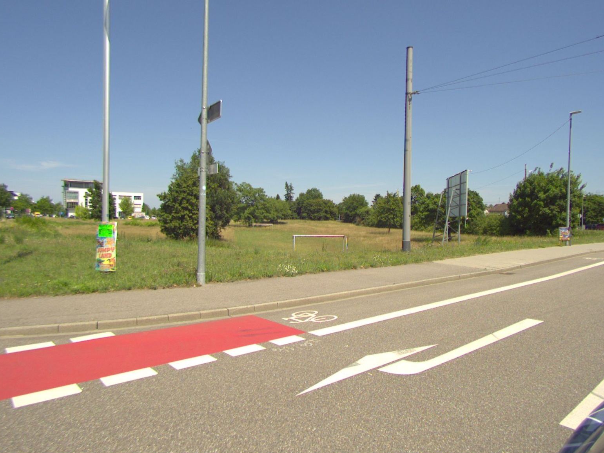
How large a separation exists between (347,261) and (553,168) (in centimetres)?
6547

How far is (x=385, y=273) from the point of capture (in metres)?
11.3

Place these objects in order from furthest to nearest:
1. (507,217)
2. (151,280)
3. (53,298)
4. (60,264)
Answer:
(507,217) > (60,264) > (151,280) > (53,298)

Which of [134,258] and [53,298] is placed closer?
[53,298]

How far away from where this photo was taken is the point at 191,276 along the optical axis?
8.83 m

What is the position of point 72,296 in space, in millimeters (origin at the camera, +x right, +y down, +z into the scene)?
(-4273, 1263, 7084)

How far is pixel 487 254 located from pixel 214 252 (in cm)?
1229

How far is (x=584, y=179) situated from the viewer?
195ft

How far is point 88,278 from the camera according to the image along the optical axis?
870cm

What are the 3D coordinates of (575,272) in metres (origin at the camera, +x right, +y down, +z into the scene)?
(8.99, 1.46, 13.17)

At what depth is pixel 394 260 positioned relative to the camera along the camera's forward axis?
13.9 m

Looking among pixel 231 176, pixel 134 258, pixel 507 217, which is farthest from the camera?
pixel 507 217

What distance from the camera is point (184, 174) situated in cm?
5537

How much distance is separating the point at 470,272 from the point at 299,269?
551 cm

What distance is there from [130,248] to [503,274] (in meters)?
15.2

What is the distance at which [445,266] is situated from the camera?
45.0 feet

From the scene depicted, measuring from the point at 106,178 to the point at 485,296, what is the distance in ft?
30.4

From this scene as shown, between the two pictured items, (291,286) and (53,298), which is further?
(291,286)

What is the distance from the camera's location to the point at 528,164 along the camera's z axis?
6827cm

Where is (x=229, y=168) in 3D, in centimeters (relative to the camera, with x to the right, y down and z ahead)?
(-1095, -833, 5799)

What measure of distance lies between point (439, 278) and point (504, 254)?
29.8ft

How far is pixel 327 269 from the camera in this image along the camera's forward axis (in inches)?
452

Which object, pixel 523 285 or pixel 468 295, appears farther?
pixel 523 285
